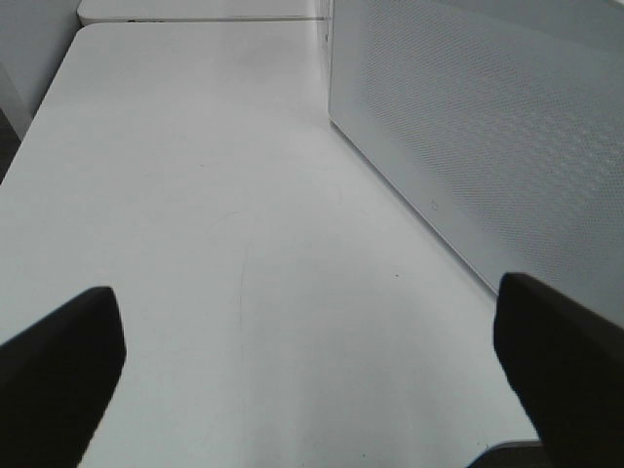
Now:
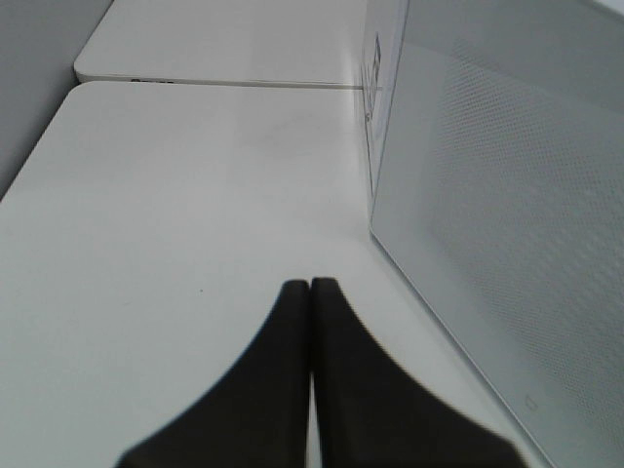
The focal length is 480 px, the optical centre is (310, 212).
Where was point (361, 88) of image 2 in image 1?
[322, 18]
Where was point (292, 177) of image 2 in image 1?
[267, 88]
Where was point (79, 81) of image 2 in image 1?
[83, 24]
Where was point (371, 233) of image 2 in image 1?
[331, 121]
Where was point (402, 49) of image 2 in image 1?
out of view
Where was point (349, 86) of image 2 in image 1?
[312, 17]
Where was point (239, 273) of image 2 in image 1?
[230, 153]
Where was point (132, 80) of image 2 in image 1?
[128, 21]
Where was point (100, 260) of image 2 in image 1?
[123, 150]
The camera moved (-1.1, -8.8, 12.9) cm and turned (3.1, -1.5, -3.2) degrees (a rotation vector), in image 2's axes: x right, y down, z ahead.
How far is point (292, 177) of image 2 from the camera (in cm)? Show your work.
Match in image 1: (267, 88)
Lens distortion: small
Corrected for the turn = (267, 88) rotated by (-3.1, 1.5, 3.2) degrees = (286, 114)
Disparity in y = 114 − 177 = -63 px
Pixels from centre = 114 − 212 = -98 px
Depth = (focal length × move down − pixels from centre × move ahead) ÷ disparity = (480 × (-8.8) − (-98) × 12.9) ÷ (-63) = (-4224 − (-1264.2)) ÷ (-63) = -2959.8 ÷ (-63) = 47.0 cm
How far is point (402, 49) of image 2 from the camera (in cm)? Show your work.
Match in image 1: out of view, so can't triangulate
Depth by eye ≈ 29.4 cm
